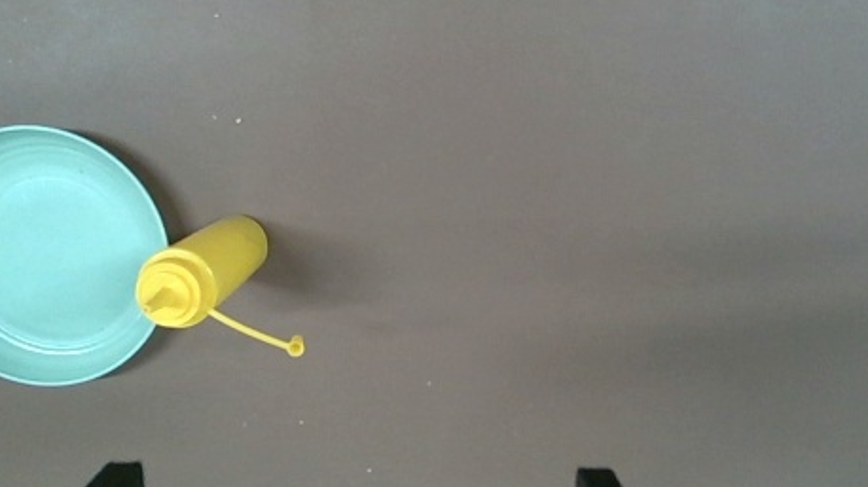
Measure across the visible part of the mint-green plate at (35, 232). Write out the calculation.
Actual size ≈ 19.6 cm
Edge pixels: (14, 379), (53, 130)
Apparent size = √((53 − 14)² + (379 − 130)²) = 252 px
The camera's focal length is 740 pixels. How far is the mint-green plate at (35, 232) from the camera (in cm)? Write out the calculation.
Depth = focal length × actual size / apparent size = 740 × 19.6 / 252 = 57.6 cm
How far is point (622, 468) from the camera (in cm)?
58.3
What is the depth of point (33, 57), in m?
0.54
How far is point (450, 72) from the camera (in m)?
0.54
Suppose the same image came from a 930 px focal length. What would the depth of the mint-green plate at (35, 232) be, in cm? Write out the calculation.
Depth = focal length × actual size / apparent size = 930 × 19.6 / 252 = 72.3 cm
